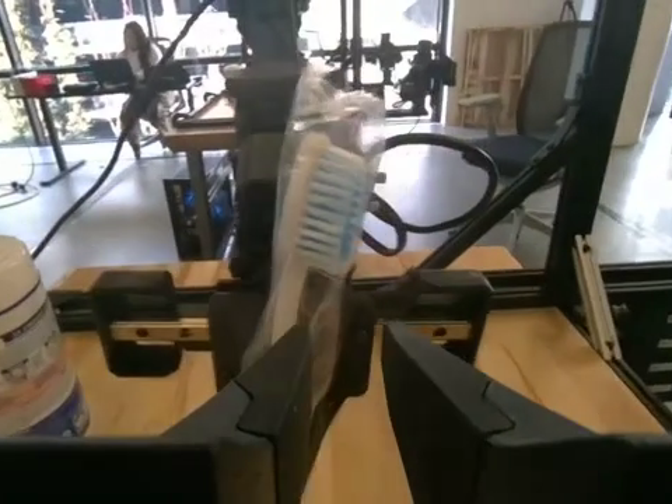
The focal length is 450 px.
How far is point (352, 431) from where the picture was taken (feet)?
roughly 1.5 feet
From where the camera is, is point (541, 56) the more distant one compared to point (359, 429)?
yes
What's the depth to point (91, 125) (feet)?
roughly 13.8 feet
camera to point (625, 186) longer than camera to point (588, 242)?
yes
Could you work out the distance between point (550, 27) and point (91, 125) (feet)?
roughly 12.7 feet
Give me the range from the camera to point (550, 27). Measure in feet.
roughly 7.9 feet
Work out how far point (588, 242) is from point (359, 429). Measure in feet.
roughly 1.2 feet
